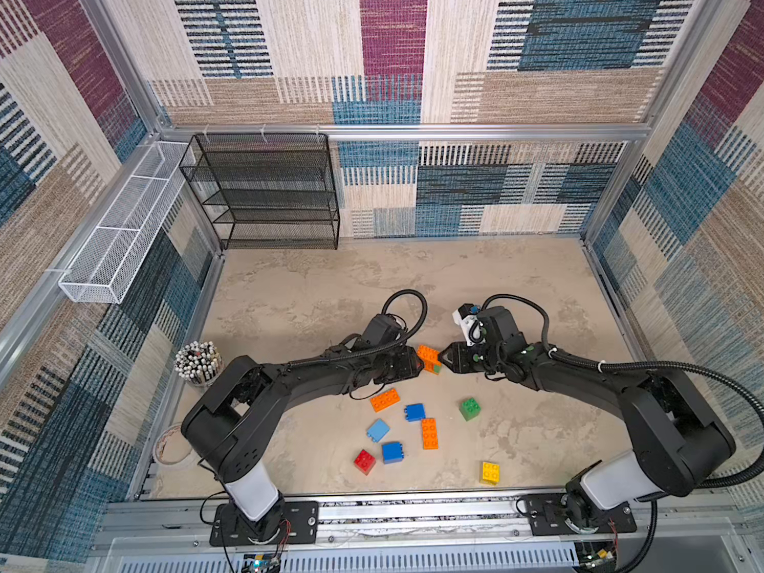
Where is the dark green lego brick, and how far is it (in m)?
(470, 408), 0.858 m
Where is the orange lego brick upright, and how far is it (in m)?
(429, 437), 0.849 m
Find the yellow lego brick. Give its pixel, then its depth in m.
(491, 474), 0.772 m
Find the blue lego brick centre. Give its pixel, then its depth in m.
(415, 412), 0.895 m
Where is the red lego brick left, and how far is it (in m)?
(364, 462), 0.788 m
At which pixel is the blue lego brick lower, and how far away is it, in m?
(393, 452), 0.821 m
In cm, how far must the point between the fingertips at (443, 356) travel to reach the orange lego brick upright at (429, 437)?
17.9
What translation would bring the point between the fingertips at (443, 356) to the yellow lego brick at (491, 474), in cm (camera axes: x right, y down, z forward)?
7.5, 20.5, -14.0
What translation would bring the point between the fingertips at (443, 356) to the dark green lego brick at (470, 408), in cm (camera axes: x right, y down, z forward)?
5.1, 10.3, -5.3
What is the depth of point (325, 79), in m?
0.88
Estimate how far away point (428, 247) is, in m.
1.23
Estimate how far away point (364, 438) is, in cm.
85.2
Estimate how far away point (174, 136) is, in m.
0.94
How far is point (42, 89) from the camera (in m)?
0.64
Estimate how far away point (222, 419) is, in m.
0.48
